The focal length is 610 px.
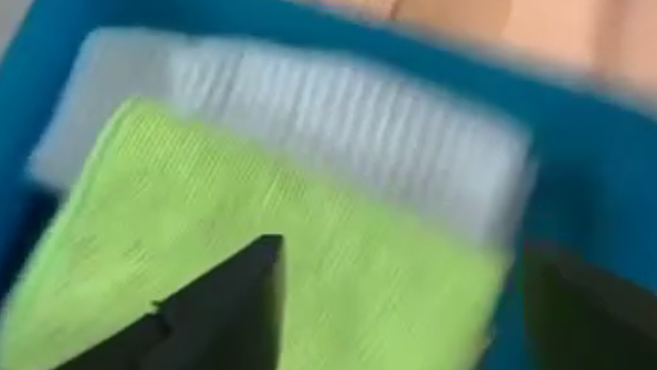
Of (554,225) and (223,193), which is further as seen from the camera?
(554,225)

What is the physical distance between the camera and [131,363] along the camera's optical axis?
6.3 cm

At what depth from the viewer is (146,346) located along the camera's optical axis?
6.7 cm

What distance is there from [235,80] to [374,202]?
0.289ft

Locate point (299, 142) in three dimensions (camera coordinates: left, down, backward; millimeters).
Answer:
(12, -18, -251)

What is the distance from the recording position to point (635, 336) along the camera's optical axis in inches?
2.73

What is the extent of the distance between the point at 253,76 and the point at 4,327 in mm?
131

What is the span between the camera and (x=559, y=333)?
88 millimetres

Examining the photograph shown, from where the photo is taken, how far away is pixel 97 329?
205 mm

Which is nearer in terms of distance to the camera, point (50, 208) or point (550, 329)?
point (550, 329)

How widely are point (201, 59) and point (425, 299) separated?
0.142 metres

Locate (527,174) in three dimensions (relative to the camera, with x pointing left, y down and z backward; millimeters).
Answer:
(-80, -4, -244)

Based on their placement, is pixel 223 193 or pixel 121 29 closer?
pixel 223 193

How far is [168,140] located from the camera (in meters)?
0.219

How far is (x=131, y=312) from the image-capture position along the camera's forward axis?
20.7 centimetres

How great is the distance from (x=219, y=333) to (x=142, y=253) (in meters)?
0.148

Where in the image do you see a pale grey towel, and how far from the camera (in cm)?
(342, 121), 24.8 cm

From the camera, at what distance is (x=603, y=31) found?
0.933 feet
